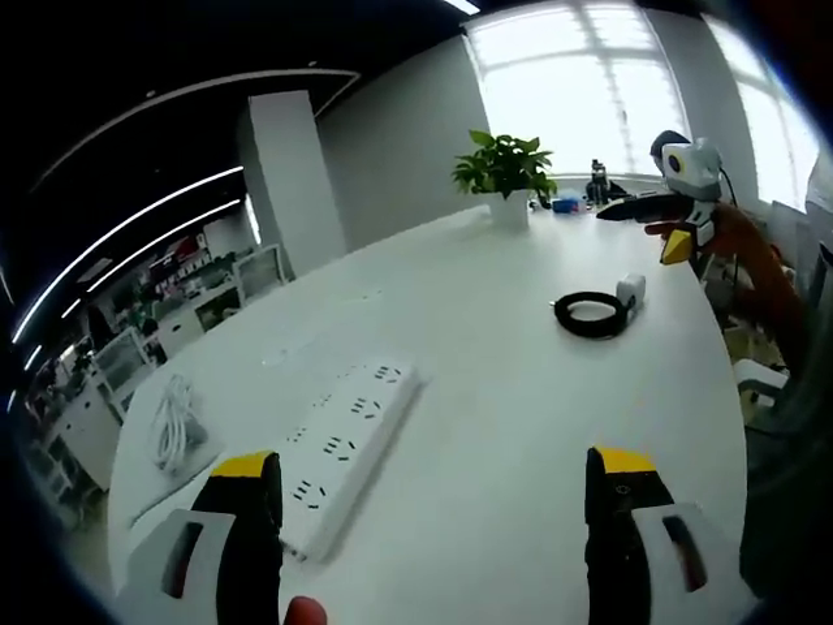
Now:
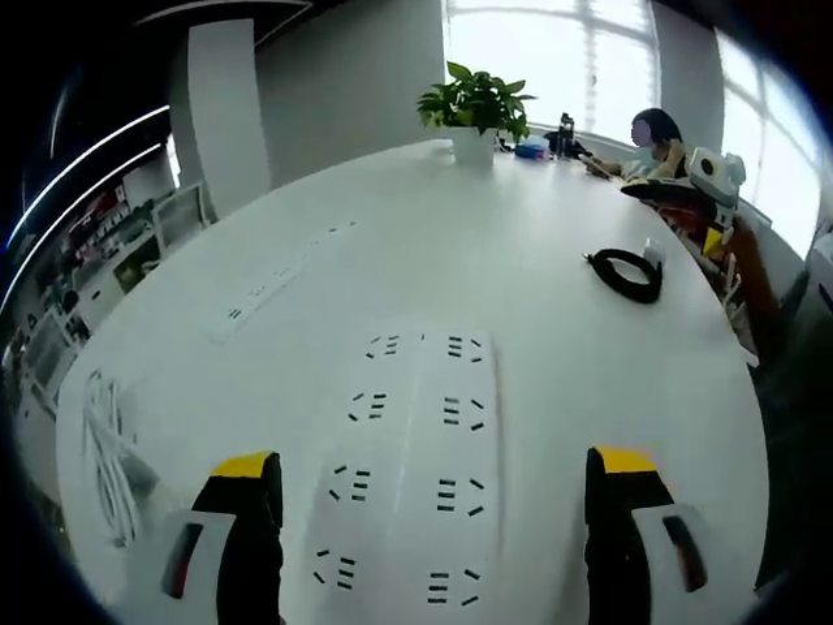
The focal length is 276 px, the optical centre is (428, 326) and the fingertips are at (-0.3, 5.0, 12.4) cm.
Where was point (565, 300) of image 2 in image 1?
[529, 346]
